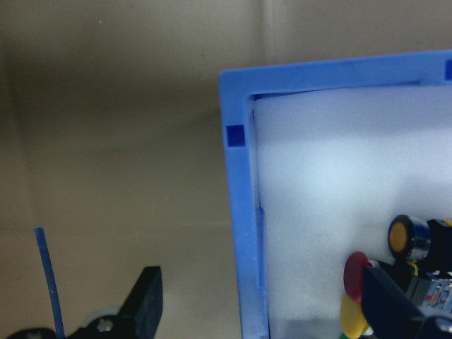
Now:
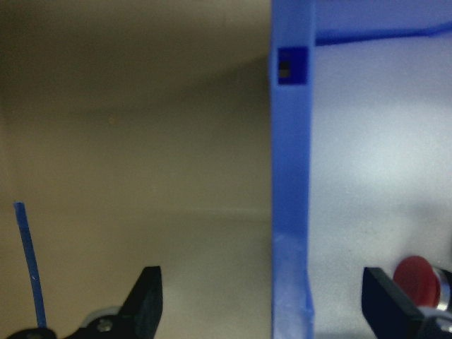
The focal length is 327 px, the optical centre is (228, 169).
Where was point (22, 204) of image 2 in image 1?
[41, 229]
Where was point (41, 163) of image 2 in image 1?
[58, 195]
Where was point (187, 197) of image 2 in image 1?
[179, 216]
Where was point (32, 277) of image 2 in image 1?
[51, 291]
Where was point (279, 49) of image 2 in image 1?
[226, 126]
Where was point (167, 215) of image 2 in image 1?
[164, 231]
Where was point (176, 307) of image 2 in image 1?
[175, 309]
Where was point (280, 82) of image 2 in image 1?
[229, 145]
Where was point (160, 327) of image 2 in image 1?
[162, 327]
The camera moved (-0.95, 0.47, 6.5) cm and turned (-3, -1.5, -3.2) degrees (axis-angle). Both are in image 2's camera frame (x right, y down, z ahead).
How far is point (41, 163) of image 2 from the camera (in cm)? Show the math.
In image 1: (58, 195)
Lens distortion: small
Without the rotation = (58, 195) rotated by (3, 1.5, 3.2) degrees = (68, 168)
Disparity in x = 68 − 41 = 27 px
Pixels from centre = 68 − 228 = -160 px
Depth = (focal length × move right − pixels from centre × move ahead) ÷ disparity = (327 × (-0.95) − (-160) × 6.5) ÷ 27 = (-310.65 − (-1040)) ÷ 27 = 729.35 ÷ 27 = 27.0 cm
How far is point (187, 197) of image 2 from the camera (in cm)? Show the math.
In image 1: (179, 216)
Lens distortion: small
Without the rotation = (179, 216) rotated by (3, 1.5, 3.2) degrees = (186, 196)
Disparity in x = 186 − 187 = -1 px, too small to triangulate
Depth ≈ 25.4 cm
